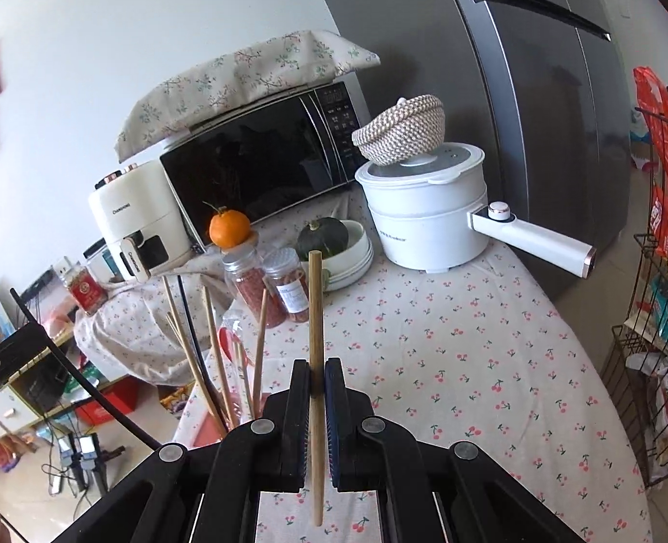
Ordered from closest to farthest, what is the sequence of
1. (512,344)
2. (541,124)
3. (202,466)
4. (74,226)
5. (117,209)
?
(202,466), (512,344), (541,124), (117,209), (74,226)

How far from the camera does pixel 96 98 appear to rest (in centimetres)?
61.9

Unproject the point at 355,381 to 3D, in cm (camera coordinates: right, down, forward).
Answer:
(2.9, 14.6, 37.7)

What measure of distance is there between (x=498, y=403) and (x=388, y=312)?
0.230 meters

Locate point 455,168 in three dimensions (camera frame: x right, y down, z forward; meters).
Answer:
(0.183, -0.156, 0.403)

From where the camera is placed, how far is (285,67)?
520mm

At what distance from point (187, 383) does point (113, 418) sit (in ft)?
1.714

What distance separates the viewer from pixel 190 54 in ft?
2.240

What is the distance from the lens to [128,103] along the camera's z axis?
0.678 metres

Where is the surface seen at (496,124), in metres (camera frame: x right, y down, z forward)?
(0.321, -0.292, 0.472)

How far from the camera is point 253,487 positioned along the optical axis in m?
0.057

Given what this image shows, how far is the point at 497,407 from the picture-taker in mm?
273

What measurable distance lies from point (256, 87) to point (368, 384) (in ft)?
1.952

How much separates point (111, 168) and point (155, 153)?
231 mm

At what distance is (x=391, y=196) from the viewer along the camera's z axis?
1.468ft

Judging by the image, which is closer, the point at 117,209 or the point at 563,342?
the point at 563,342

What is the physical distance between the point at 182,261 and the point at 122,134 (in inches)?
14.35

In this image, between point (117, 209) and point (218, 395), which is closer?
point (218, 395)

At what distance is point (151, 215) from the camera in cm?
62.8

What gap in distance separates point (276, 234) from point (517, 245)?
0.540 meters

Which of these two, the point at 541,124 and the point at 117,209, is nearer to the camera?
the point at 541,124

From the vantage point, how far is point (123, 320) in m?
0.638

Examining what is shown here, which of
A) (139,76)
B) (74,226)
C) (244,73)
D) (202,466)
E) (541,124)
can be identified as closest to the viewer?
(202,466)
